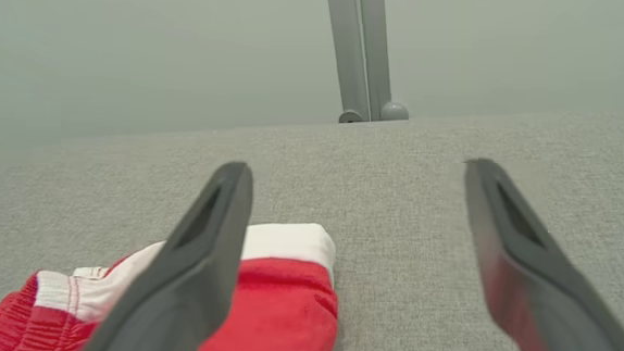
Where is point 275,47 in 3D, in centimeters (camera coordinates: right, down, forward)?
(-4.5, -16.1, 66.5)

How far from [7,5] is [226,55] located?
0.300 meters

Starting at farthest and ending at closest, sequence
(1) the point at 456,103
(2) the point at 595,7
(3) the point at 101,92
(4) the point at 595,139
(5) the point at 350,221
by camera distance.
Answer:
(3) the point at 101,92 → (1) the point at 456,103 → (2) the point at 595,7 → (4) the point at 595,139 → (5) the point at 350,221

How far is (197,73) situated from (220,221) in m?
0.638

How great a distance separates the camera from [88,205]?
0.377 metres

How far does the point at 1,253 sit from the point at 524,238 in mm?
346

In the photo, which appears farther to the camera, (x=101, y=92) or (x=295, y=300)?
(x=101, y=92)

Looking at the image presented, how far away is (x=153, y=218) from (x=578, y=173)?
0.905 feet

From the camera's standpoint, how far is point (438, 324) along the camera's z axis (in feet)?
0.830

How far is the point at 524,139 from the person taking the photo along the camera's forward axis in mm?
378

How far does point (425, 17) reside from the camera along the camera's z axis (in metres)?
0.616

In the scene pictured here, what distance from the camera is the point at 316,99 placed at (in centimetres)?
68.7

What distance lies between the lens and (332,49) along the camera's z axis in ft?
2.145

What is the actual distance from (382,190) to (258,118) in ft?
1.307

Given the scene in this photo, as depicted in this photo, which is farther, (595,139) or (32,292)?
(595,139)

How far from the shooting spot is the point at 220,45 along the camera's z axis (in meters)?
0.678

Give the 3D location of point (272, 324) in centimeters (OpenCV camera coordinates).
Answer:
(-1.6, 6.0, 22.3)

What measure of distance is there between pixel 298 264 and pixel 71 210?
0.205 meters

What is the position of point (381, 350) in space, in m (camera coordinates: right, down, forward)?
(0.031, 0.079, 0.246)

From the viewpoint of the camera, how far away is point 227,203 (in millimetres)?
99

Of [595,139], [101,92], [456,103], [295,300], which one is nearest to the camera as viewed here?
[295,300]

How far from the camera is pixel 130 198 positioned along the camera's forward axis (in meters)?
0.380

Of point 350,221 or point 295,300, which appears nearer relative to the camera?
point 295,300
